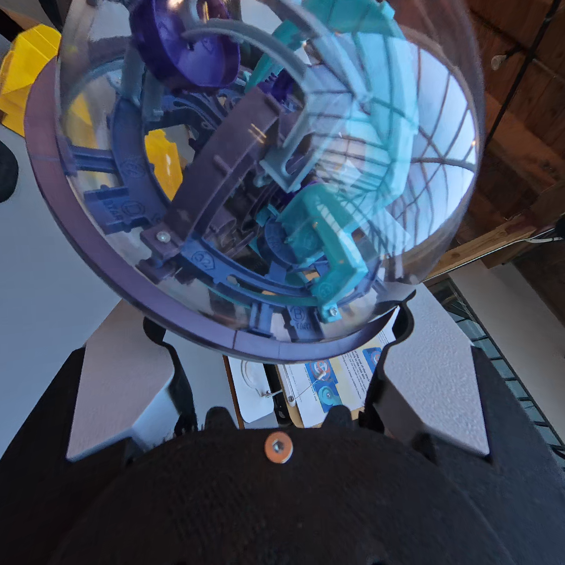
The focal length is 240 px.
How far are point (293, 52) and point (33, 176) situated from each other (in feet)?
1.681

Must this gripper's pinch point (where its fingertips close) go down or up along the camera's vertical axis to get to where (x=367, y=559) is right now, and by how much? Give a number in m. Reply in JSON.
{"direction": "down", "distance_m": 0.057}

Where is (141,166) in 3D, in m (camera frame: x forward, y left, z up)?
(0.078, 0.047, 0.038)

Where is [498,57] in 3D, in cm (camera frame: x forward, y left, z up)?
(227.9, -207.5, 216.6)

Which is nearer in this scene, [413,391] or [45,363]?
[413,391]

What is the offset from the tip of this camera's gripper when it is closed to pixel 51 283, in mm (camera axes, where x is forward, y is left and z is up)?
(180, 323, -15)

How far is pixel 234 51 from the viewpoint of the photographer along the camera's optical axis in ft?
0.259

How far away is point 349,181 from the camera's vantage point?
7.9 cm

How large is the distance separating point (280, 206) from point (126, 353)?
71mm

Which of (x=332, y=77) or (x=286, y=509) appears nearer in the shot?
(x=286, y=509)

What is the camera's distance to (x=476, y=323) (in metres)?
3.456

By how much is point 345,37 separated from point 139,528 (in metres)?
0.128

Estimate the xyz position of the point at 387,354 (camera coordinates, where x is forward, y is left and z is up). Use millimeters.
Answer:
(76, -33, -23)

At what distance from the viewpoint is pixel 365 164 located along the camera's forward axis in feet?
0.256

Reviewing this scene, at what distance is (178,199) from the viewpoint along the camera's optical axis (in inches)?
3.21

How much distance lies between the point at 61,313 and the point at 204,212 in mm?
378

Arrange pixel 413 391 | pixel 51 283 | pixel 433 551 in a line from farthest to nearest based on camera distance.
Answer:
pixel 51 283 → pixel 413 391 → pixel 433 551

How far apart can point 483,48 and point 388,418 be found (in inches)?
167.16

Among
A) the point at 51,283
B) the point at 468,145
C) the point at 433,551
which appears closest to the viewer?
the point at 433,551

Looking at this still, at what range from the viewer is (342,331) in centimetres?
9.1

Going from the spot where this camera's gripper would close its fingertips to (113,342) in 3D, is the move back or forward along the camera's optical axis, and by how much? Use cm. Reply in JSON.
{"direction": "back", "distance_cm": 7.3}

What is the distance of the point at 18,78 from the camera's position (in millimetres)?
388

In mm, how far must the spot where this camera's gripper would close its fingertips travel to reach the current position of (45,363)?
335

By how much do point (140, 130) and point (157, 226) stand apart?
0.034 meters

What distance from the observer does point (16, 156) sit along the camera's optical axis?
1.213ft

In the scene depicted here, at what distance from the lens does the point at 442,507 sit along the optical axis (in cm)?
4.2
